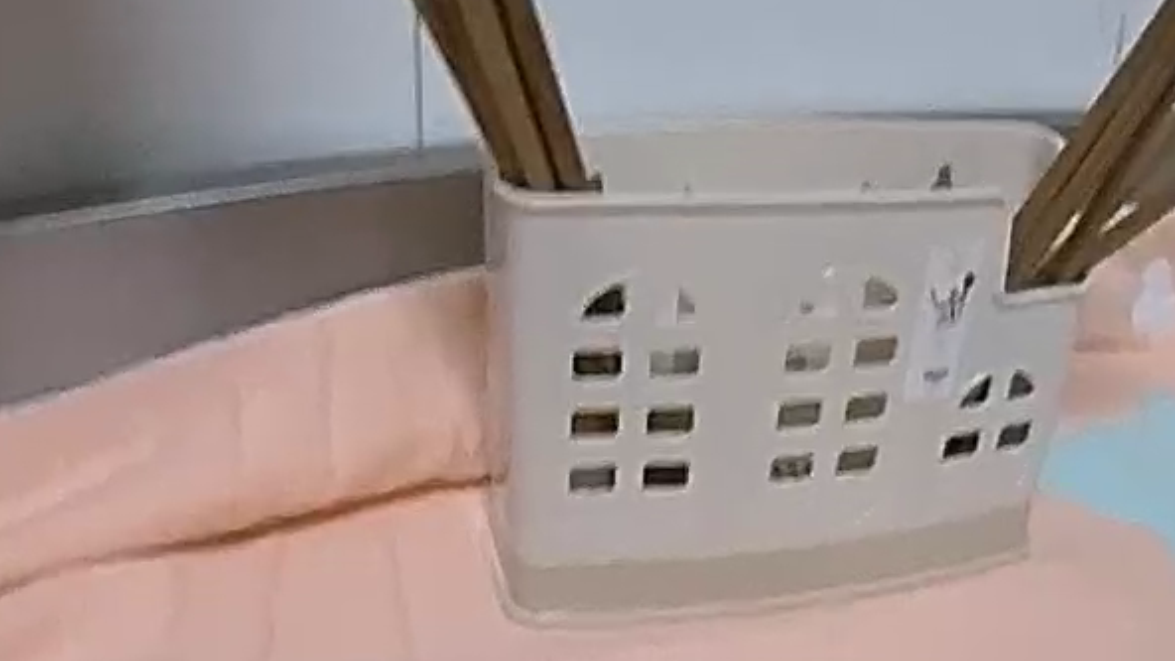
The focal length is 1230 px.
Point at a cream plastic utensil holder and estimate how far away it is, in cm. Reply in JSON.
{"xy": [761, 360], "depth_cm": 34.9}
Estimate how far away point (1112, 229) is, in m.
0.360
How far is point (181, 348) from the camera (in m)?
0.413
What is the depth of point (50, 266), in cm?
38.5
